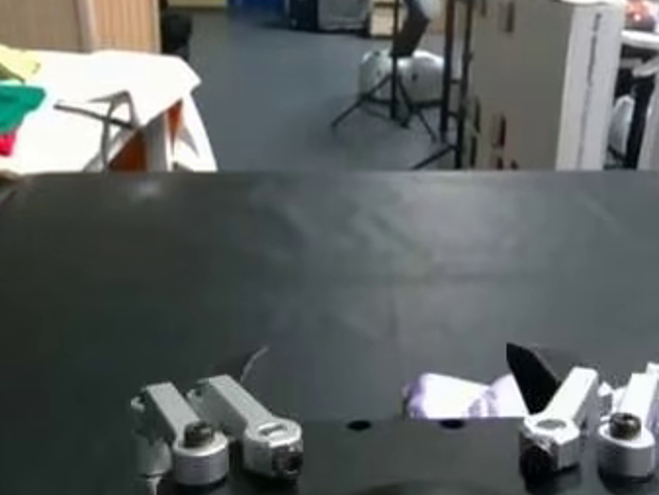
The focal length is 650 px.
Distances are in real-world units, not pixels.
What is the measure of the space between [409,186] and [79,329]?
0.306 metres

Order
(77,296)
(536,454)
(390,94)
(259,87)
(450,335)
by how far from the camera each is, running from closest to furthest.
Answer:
(536,454) → (450,335) → (77,296) → (390,94) → (259,87)

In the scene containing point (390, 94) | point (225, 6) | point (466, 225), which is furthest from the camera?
point (225, 6)

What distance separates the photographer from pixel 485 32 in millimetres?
1748

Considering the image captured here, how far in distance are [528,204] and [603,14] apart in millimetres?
862

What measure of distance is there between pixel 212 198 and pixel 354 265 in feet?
0.545

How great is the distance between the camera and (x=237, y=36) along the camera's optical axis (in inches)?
221.92

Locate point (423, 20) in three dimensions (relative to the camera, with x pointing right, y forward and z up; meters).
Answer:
(0.540, 3.581, 1.300)

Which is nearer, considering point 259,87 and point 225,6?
point 259,87

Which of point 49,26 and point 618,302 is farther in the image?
point 49,26

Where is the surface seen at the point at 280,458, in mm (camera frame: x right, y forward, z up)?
(-11, 155, -49)

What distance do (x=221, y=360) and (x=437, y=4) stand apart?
11.695ft

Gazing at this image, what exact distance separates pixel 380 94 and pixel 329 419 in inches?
141.25

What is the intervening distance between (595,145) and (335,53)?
392.0 centimetres

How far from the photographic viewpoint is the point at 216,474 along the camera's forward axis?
0.506ft

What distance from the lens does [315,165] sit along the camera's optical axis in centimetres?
286.4

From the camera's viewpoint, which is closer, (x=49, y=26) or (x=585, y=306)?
(x=585, y=306)

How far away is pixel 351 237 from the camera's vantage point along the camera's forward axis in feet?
1.629

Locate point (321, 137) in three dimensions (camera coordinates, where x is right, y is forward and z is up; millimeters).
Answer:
(-35, 3199, 550)

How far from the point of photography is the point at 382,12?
561.1 cm

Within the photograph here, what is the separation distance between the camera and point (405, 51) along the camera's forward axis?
373.1 cm

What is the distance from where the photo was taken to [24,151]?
2.233 feet

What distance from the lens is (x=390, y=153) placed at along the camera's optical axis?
3.001m
